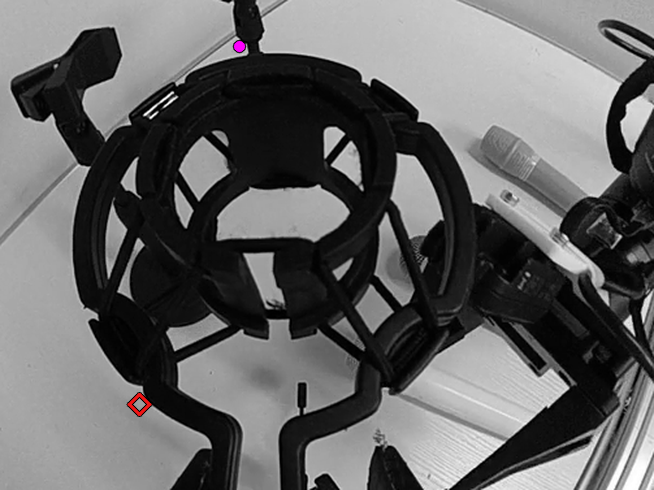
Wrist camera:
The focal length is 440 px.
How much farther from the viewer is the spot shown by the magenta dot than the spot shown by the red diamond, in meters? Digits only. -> 0.251
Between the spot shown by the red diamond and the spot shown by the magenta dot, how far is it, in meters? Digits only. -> 0.536
